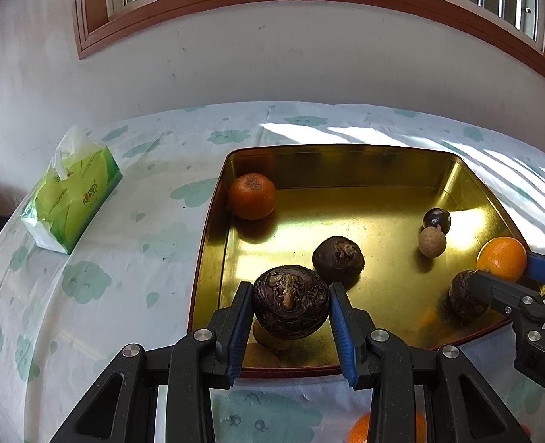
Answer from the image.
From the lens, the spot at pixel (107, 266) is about 0.19 meters away.
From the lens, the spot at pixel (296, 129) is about 0.34 meters away.
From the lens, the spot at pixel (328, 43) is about 0.43 meters away.
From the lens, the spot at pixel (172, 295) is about 0.17 meters away.
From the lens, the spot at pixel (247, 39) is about 0.44 meters away.
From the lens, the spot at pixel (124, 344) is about 0.14 meters away.
